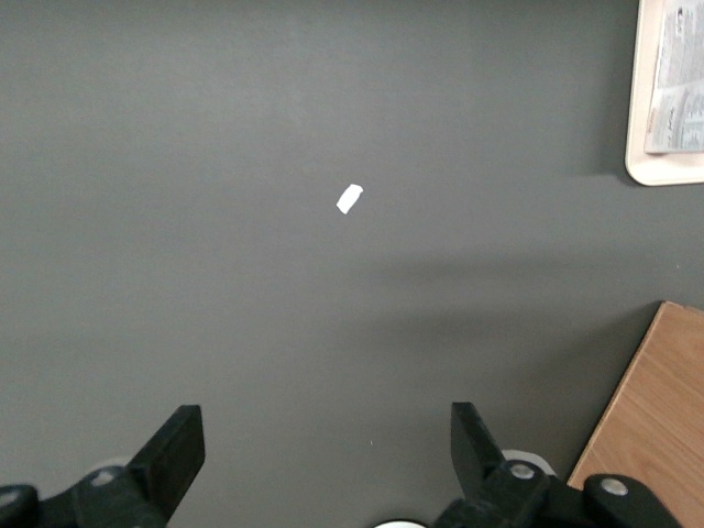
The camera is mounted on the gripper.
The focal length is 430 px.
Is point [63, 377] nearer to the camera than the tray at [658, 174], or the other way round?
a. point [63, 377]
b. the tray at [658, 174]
b
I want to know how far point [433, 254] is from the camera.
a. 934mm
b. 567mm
b
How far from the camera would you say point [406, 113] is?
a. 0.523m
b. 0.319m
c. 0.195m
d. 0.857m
a
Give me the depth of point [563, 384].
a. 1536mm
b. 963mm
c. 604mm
c
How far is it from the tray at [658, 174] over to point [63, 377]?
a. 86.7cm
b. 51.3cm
a
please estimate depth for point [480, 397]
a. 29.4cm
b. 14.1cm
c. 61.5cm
c
